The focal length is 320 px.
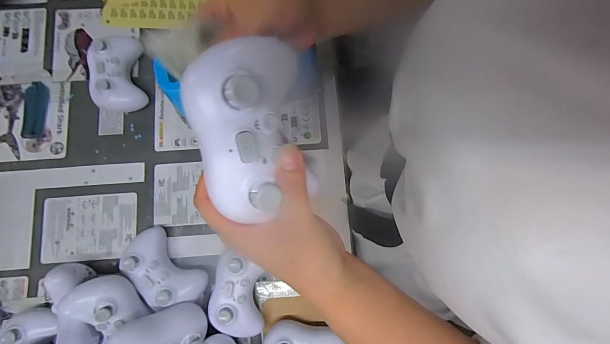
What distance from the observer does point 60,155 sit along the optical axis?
46.6 centimetres

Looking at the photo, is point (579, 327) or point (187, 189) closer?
point (579, 327)

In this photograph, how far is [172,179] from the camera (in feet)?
1.490

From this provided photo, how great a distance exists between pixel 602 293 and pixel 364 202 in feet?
0.787

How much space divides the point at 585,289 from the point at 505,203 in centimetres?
4.2

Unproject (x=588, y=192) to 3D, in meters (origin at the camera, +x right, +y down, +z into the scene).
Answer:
(0.114, 0.008, 0.127)

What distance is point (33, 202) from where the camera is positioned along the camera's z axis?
0.455 metres

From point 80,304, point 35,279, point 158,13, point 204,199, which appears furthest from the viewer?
point 158,13

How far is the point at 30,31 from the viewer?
501mm

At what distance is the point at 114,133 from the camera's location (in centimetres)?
47.1

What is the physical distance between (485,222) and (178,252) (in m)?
0.400

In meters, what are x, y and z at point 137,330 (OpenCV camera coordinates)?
(-0.185, 0.174, 0.348)

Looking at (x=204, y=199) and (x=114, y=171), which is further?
(x=114, y=171)

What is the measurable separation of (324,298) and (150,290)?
283 mm

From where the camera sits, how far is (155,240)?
0.411 meters

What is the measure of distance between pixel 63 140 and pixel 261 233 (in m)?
0.439

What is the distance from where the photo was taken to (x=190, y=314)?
38.5cm

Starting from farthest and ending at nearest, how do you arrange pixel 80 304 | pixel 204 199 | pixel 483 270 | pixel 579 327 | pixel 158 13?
pixel 158 13 → pixel 80 304 → pixel 204 199 → pixel 483 270 → pixel 579 327

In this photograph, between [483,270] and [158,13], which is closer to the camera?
[483,270]

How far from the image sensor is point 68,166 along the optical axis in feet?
1.513

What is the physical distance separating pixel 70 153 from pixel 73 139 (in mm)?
21

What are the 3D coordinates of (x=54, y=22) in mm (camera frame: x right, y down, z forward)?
(-396, -236, 500)

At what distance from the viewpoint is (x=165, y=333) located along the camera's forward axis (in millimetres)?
358
